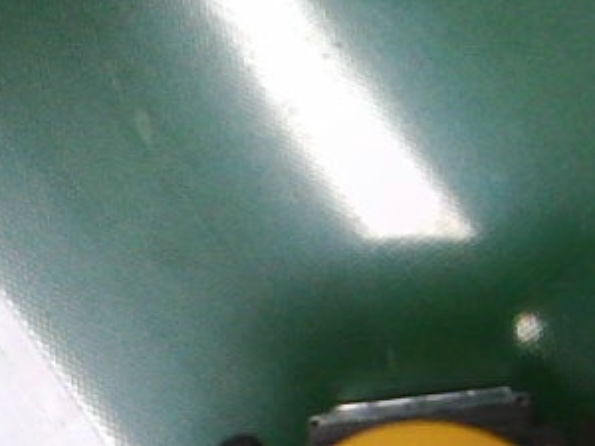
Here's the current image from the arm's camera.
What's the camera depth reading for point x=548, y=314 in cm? 17 cm
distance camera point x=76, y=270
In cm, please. 18 cm
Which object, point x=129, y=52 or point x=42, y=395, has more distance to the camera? point x=42, y=395
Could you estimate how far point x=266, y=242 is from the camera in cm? 18 cm
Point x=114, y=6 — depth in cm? 18 cm
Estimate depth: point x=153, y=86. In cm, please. 18 cm
